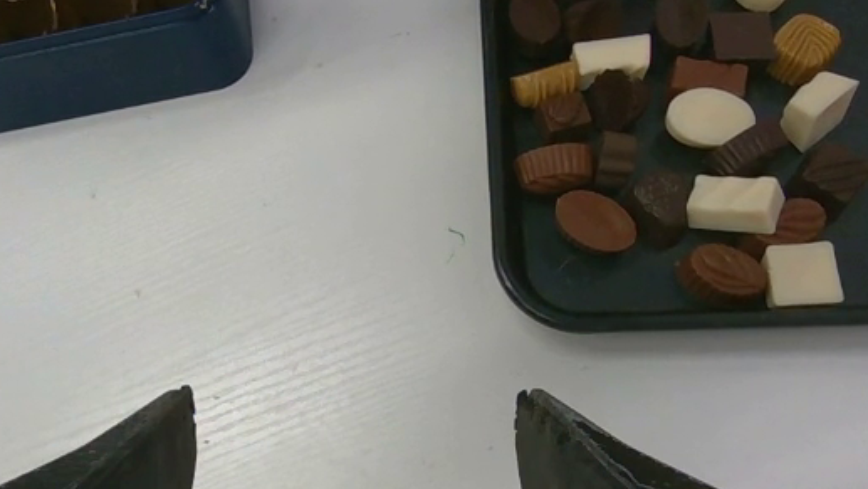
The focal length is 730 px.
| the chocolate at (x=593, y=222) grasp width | 2.5 cm |
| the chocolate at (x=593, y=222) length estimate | 3.7 cm |
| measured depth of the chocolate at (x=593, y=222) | 32.2 cm |
